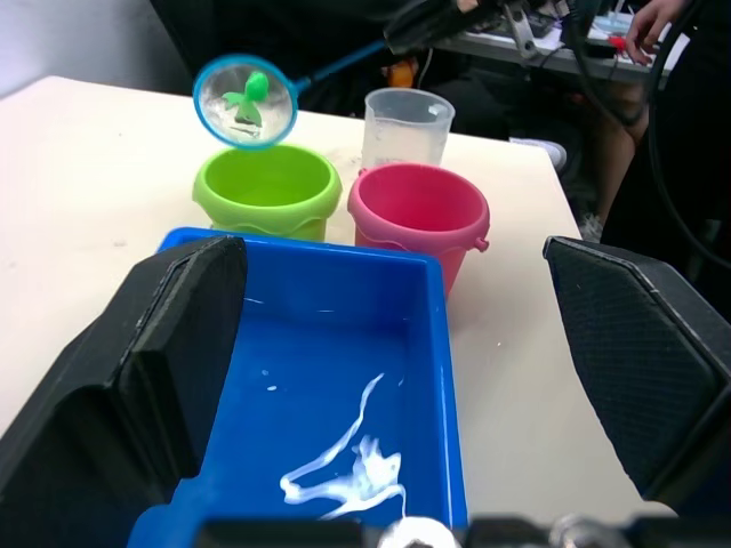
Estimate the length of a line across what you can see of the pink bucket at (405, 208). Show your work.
Actual span ≈ 10.9 cm
Opposite edges: (355, 181), (482, 250)
Span in pixels = sqrt((482 - 355)^2 + (250 - 181)^2) = 145 px
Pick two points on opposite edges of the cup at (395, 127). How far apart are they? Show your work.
Actual span ≈ 7.7 cm
Opposite edges: (364, 127), (449, 127)
Span in pixels = 449 - 364 = 85 px
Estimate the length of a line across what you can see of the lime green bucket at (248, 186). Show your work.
Actual span ≈ 10.5 cm
Opposite edges: (195, 180), (338, 197)
Span in pixels = sqrt((338 - 195)^2 + (197 - 180)^2) = 144 px
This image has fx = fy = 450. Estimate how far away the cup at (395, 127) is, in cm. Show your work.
Depth = focal length * actual span / span in pixels = 450 * 7.7 / 85 = 40.8 cm
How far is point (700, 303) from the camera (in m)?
0.07
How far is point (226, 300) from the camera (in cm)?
8.5
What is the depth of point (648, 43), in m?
0.72
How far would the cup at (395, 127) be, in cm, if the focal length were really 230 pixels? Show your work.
Depth = focal length * actual span / span in pixels = 230 * 7.7 / 85 = 20.8 cm
